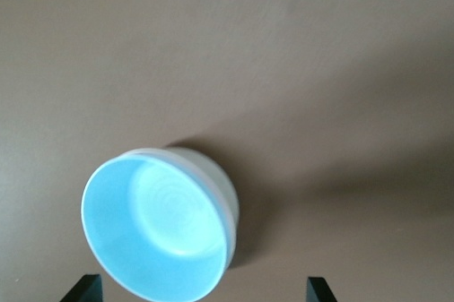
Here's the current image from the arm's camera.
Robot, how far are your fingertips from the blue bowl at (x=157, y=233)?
roughly 14.5 cm
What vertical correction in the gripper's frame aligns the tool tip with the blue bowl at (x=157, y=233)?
down: 2.1 cm
